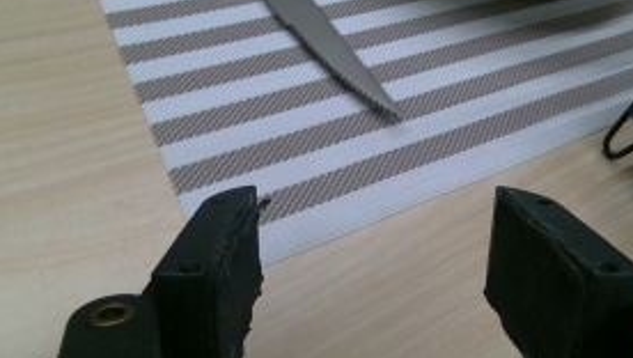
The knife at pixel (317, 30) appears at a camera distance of 9 inches.
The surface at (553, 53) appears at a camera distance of 10 inches.
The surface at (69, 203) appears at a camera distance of 7 inches.
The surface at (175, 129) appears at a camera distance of 8 inches.
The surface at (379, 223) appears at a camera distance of 7 inches.
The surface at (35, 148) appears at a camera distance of 7 inches.
